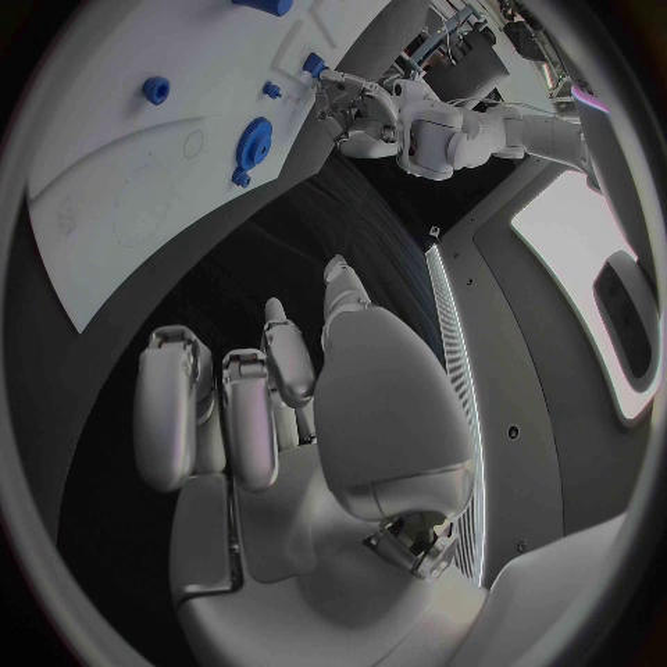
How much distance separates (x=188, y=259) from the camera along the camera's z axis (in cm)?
24.1

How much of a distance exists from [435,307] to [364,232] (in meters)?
1.405

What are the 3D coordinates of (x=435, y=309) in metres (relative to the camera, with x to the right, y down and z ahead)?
(1.378, -0.241, 2.166)

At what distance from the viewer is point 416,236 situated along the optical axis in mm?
2650

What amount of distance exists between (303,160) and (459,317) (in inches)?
84.32

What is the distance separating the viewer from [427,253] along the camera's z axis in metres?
2.757

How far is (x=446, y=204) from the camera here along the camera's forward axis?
7.272ft

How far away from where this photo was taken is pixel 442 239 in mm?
2567

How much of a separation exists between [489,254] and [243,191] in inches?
101.77

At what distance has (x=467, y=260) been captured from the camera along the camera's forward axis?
1.991m

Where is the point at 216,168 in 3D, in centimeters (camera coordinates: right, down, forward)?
(-13.2, -15.4, 16.3)

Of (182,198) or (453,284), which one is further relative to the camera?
(453,284)

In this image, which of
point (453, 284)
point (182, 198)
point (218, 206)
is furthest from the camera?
point (453, 284)

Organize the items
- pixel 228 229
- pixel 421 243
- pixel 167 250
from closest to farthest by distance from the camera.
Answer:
pixel 167 250
pixel 228 229
pixel 421 243

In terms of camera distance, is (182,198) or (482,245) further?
(482,245)

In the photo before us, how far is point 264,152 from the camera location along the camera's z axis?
200 millimetres

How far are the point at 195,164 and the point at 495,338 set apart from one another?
2149 millimetres

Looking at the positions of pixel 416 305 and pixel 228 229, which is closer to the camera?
pixel 228 229

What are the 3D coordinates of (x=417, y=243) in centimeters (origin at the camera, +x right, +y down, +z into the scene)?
(144.5, -115.2, 270.2)

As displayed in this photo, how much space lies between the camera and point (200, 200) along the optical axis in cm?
17.7

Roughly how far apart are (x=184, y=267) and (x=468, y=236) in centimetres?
304.9

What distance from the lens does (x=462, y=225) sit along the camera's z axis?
7.396 ft

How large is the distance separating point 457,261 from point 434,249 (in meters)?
0.606
